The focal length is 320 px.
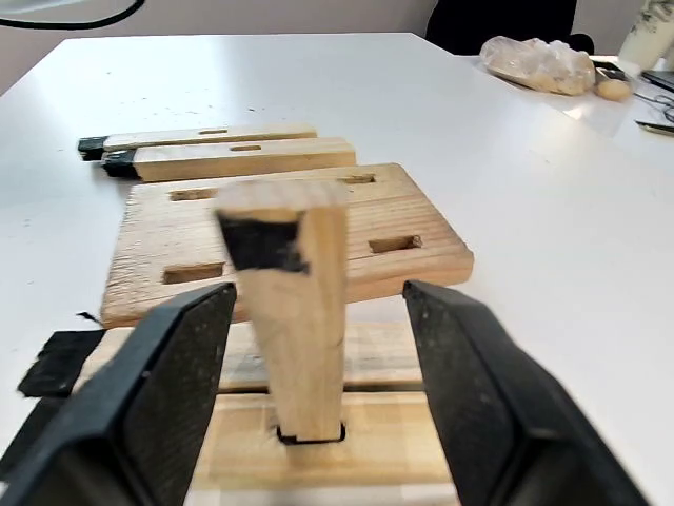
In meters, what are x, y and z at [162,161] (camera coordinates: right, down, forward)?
(-0.151, -0.099, 0.291)

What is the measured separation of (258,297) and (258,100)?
0.451 meters

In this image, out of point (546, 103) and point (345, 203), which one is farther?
point (546, 103)

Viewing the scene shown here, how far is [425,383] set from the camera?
84mm

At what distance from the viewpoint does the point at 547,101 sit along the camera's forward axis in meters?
0.504

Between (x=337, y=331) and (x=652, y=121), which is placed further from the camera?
(x=652, y=121)

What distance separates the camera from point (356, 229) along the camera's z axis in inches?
9.10

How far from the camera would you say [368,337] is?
134 mm

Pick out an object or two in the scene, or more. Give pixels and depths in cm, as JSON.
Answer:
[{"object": "crossbar", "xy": [301, 316], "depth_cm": 8.1}]

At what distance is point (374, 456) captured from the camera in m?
0.111

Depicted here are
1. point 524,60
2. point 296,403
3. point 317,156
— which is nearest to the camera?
point 296,403

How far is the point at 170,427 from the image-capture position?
0.064 meters

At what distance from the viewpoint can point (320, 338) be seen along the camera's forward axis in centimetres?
8.5

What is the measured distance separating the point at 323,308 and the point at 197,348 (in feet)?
0.103

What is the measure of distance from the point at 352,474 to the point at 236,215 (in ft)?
0.314

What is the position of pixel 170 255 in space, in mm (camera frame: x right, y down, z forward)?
(-101, -10, 204)

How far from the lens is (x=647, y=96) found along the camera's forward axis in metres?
0.553

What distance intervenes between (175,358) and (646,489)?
0.221m
